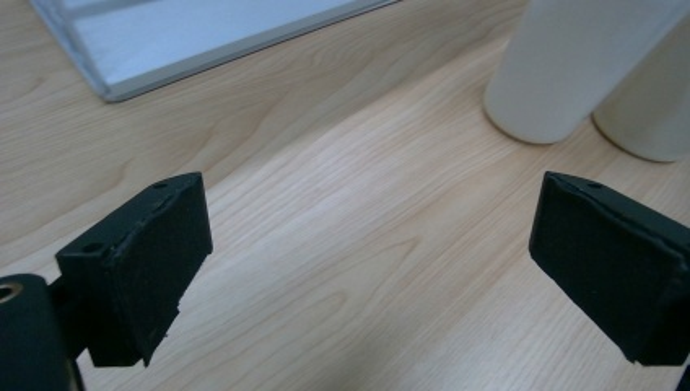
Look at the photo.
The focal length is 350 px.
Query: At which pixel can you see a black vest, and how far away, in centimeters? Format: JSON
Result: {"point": null, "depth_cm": null}
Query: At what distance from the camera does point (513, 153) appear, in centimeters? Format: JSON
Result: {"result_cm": 23.8}
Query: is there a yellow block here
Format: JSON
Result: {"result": false}
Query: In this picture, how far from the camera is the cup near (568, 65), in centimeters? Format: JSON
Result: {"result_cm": 19.3}
